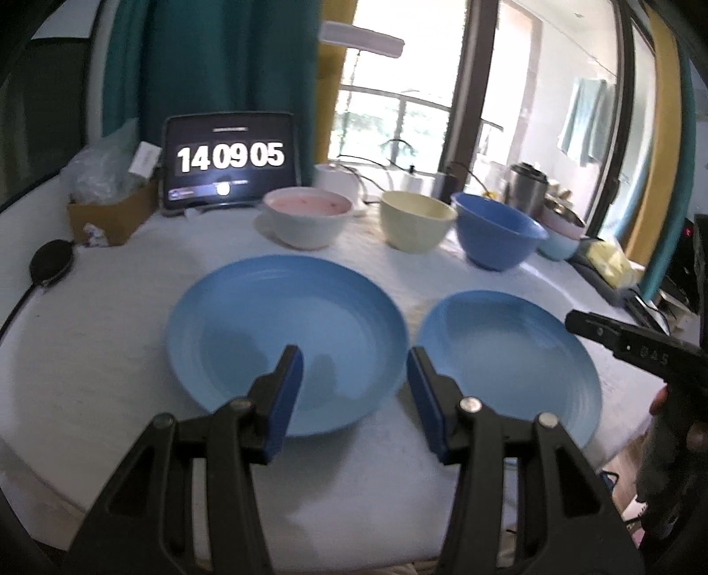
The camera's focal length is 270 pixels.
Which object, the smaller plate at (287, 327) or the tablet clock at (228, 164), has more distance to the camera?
The tablet clock.
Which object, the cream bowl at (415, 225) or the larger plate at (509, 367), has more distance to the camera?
The cream bowl.
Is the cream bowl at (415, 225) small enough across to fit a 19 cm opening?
Yes.
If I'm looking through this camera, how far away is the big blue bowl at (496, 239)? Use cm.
32.3 cm.
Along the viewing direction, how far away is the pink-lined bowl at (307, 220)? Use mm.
296 mm.
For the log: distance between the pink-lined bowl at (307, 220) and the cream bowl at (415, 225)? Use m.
0.141 m.
